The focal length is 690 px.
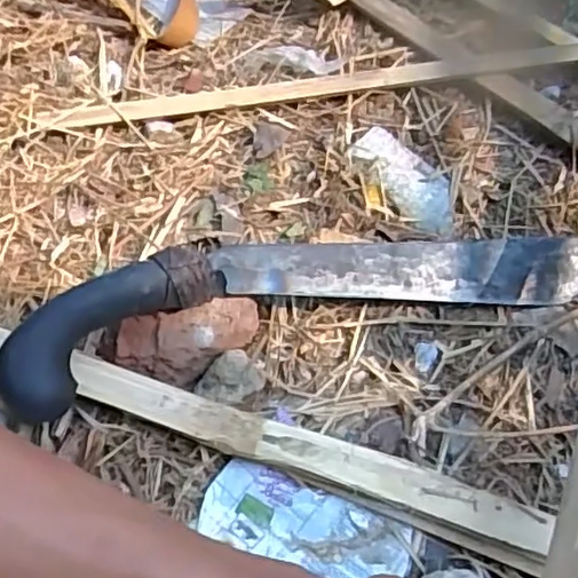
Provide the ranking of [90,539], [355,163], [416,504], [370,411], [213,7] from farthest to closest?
[213,7]
[355,163]
[370,411]
[416,504]
[90,539]

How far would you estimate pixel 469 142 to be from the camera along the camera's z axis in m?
0.516

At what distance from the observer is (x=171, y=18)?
0.585 meters

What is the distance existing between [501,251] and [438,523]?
0.180 meters

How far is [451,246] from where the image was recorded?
1.493 ft

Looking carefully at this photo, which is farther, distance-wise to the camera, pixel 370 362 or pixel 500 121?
pixel 500 121

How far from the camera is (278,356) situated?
1.501 ft

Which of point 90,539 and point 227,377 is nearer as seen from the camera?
point 90,539

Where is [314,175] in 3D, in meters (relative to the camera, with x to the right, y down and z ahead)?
(0.019, -0.084, 0.511)

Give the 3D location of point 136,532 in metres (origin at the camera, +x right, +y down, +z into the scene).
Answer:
(-0.052, 0.083, 0.241)

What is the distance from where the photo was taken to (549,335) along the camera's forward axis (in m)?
0.455

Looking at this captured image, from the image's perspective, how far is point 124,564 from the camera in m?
0.232

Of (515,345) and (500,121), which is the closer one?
(515,345)

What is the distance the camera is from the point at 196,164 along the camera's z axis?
522 mm

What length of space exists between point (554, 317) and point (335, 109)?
22.2cm

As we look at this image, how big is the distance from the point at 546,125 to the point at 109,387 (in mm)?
357

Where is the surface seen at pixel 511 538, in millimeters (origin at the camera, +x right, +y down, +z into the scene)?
(122, 137, 387)

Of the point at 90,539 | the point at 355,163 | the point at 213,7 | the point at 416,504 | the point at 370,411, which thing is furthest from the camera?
the point at 213,7

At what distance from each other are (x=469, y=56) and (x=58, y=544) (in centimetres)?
45.6

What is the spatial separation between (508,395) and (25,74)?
0.437 m

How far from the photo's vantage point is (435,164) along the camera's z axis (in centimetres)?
51.3

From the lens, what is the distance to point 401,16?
0.553 metres

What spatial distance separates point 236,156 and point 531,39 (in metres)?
0.247
